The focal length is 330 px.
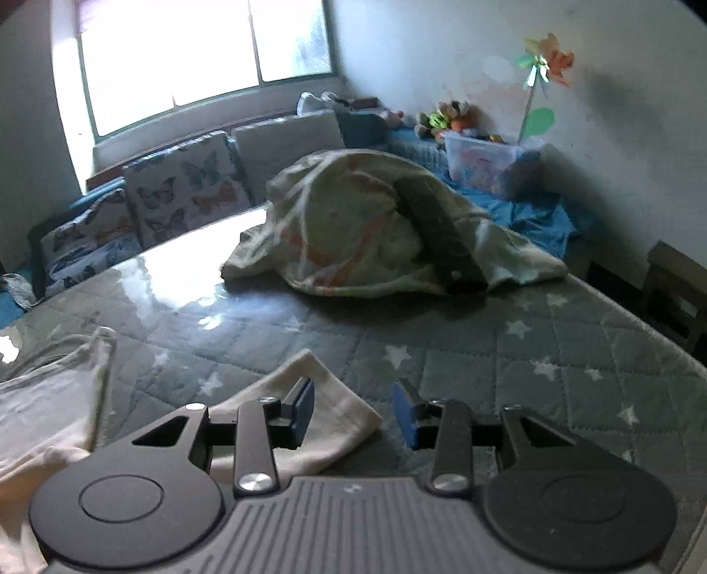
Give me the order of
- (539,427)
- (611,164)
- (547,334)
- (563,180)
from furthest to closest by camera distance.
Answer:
1. (563,180)
2. (611,164)
3. (547,334)
4. (539,427)

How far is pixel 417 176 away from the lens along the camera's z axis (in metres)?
0.38

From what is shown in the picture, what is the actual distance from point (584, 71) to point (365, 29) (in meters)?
1.74

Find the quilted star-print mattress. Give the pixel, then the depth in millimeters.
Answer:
(509, 353), 224 millimeters

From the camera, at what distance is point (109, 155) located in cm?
180.9

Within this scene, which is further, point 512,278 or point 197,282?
point 197,282

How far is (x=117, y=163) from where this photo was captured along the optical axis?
1750 mm

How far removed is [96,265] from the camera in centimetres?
124.9

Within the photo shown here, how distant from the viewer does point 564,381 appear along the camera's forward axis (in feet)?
0.64

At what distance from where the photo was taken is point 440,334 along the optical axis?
9.98 inches

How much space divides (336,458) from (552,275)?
266mm

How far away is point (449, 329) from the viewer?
0.839 ft

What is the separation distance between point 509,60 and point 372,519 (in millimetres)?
1731

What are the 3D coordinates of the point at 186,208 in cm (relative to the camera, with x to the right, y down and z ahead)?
(-85.9, -41.7, 152.5)

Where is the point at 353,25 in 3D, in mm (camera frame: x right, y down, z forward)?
(-3, -2092, 2032)

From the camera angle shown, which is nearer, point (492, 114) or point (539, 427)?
point (539, 427)

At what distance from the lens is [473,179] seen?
1399 mm

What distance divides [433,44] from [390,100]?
2.082 ft
